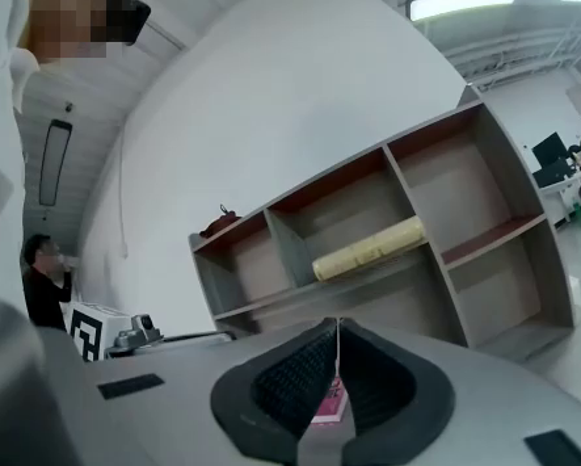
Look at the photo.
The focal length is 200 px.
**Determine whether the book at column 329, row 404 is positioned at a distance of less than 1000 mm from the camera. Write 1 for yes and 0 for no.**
1

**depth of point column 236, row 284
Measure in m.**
0.702 m

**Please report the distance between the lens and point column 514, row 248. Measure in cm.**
29.9 cm

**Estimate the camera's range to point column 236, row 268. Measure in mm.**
707 mm

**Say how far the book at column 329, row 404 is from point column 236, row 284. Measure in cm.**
47.6 cm

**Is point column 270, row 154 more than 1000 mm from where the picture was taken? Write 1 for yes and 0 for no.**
0

